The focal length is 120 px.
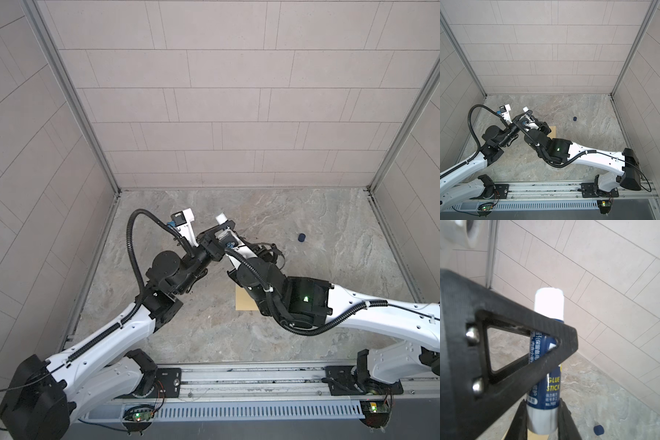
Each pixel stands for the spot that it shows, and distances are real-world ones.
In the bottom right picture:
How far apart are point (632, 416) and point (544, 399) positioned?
66.6cm

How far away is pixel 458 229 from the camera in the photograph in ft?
0.261

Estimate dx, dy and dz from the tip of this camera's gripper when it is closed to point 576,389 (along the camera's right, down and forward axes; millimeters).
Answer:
(117, 177, 419)

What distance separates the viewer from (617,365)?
0.644m

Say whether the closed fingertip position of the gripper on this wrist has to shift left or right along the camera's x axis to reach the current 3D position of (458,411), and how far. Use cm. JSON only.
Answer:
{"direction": "left", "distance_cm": 2.9}

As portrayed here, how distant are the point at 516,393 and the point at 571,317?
605mm

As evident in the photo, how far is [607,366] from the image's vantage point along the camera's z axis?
66.8cm

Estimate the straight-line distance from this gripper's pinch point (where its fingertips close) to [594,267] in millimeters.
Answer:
551

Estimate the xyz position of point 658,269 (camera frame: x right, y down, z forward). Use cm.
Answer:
(36.6, -18.9, 45.5)

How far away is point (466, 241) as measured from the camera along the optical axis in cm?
8.8

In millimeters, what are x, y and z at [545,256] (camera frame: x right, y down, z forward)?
(-21, -305, 580)

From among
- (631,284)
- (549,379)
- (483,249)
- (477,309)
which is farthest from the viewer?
(483,249)

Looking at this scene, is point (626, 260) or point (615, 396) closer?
point (626, 260)

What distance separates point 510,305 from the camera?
6.3 cm

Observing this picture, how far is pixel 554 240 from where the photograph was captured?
1.777 feet

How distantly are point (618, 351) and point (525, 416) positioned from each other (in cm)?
64.7

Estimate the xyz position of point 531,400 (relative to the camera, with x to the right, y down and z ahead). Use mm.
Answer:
(-12, 44, 80)

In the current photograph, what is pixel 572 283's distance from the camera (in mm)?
580

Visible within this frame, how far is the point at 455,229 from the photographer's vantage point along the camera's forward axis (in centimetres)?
7.8

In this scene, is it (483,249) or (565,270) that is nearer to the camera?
(565,270)

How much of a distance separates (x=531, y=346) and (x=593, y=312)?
557 millimetres

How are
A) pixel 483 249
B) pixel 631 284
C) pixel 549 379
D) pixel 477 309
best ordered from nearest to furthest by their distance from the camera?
pixel 477 309, pixel 549 379, pixel 631 284, pixel 483 249

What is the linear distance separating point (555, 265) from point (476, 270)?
0.415 m

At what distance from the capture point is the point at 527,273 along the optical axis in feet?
2.122

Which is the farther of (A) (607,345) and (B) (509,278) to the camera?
(B) (509,278)

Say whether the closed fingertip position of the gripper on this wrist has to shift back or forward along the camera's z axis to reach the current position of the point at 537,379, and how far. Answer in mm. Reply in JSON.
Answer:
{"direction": "back", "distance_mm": 22}

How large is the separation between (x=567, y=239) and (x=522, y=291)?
31.6cm
